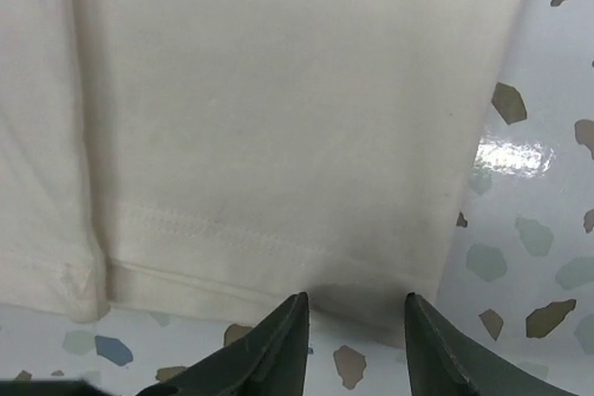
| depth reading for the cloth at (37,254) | 14.4 centimetres. |
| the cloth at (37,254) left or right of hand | Left. |
